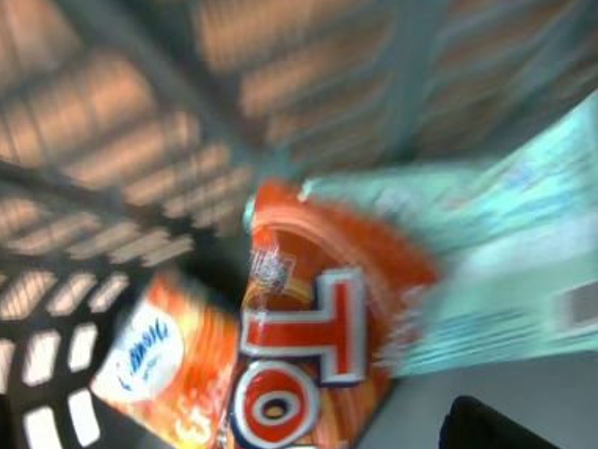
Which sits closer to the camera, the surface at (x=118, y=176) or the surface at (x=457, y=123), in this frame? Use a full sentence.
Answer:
Of the surface at (x=457, y=123) and the surface at (x=118, y=176), the one nearer the lens is the surface at (x=118, y=176).
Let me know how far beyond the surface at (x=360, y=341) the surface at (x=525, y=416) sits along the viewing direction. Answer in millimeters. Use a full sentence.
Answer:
The depth of the surface at (x=525, y=416) exceeds that of the surface at (x=360, y=341) by 51 millimetres.
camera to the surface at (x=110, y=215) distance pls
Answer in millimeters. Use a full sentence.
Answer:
From the viewpoint of this photo, the surface at (x=110, y=215) is 124 millimetres away.
